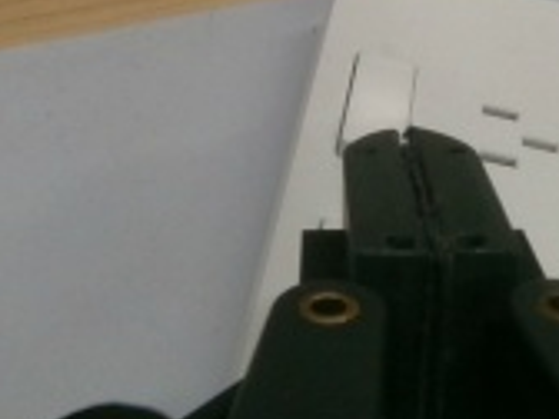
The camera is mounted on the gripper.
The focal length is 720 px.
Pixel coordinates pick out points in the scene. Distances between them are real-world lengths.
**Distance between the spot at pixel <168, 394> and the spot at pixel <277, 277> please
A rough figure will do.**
Around 4 centimetres.

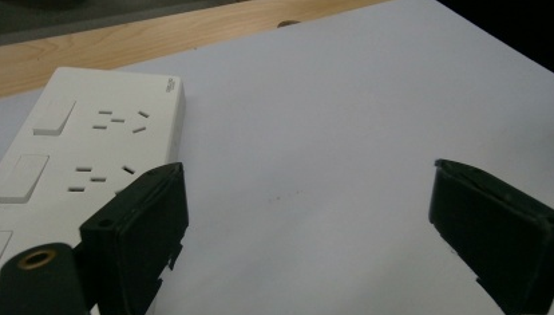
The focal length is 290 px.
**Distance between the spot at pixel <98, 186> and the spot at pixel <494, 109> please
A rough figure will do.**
Around 37 centimetres.

